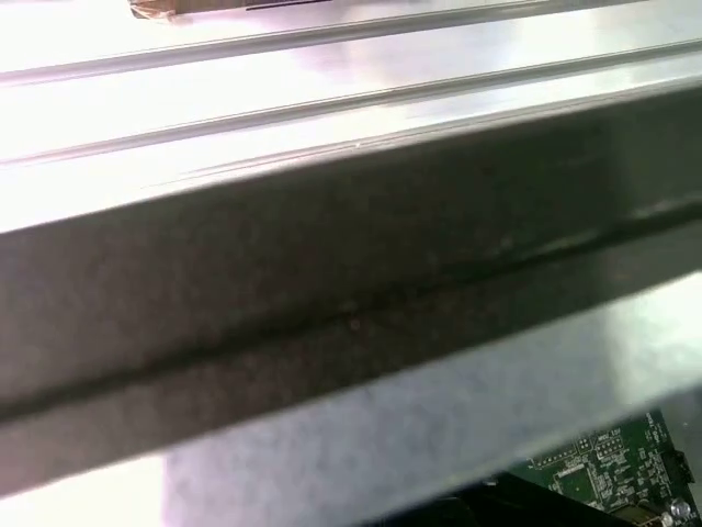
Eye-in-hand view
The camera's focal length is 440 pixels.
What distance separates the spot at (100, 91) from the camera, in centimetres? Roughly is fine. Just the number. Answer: 19
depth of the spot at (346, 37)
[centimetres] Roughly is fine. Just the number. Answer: 22
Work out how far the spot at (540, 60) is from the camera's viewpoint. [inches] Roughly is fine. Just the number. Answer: 9
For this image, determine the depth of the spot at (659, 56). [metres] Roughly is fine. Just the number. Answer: 0.25
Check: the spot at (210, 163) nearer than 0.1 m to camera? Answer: no
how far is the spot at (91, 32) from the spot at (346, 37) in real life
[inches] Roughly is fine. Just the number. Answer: 5
